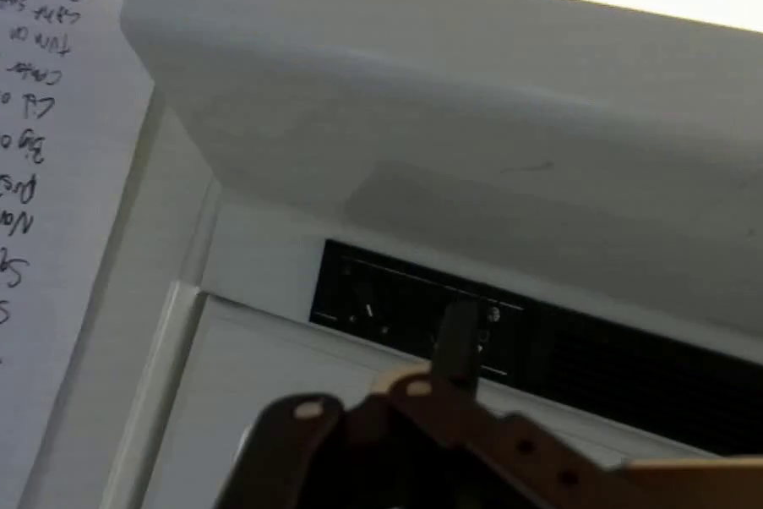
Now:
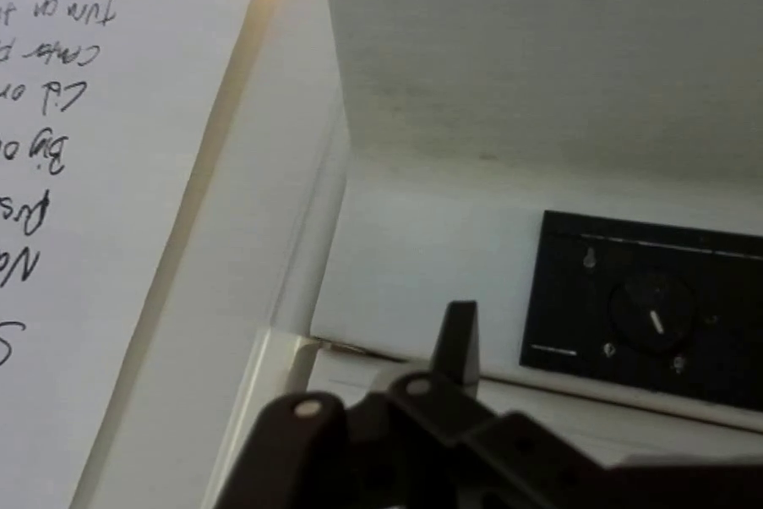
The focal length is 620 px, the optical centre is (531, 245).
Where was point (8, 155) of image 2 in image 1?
[4, 144]
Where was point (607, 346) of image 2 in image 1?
[351, 317]
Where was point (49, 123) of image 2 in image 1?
[30, 125]
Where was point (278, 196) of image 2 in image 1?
[183, 198]
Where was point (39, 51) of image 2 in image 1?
[17, 68]
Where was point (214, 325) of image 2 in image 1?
[145, 276]
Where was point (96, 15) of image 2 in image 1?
[57, 47]
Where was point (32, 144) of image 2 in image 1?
[20, 139]
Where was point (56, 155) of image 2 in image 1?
[37, 149]
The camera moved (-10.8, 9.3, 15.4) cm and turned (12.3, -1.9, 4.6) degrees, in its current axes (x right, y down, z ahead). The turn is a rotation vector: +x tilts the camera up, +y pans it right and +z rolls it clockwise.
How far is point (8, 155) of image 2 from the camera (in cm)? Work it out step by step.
In image 1: (4, 144)
Lens distortion: small
Without the rotation = (4, 144) rotated by (-12.3, 1.9, -4.6) degrees = (40, 319)
Shift in y = 319 - 155 = 164 px
Pixels from centre = 319 - 245 = 74 px
Depth = (focal length * move down - pixels from centre * move ahead) / shift = (620 * 9.3 - 74 * 15.4) / 164 = (5766 - 1139.6) / 164 = 4626.4 / 164 = 28.2 cm
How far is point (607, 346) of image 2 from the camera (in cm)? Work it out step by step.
In image 1: (351, 317)
Lens distortion: small
Without the rotation = (351, 317) rotated by (-12.3, 1.9, -4.6) degrees = (376, 470)
Shift in x = 376 - 607 = -231 px
Pixels from centre = 376 - 531 = -155 px
Depth = (focal length * move right - pixels from centre * move ahead) / shift = (620 * (-10.8) - (-155) * 15.4) / (-231) = (-6696 - (-2387)) / (-231) = -4309 / (-231) = 18.7 cm
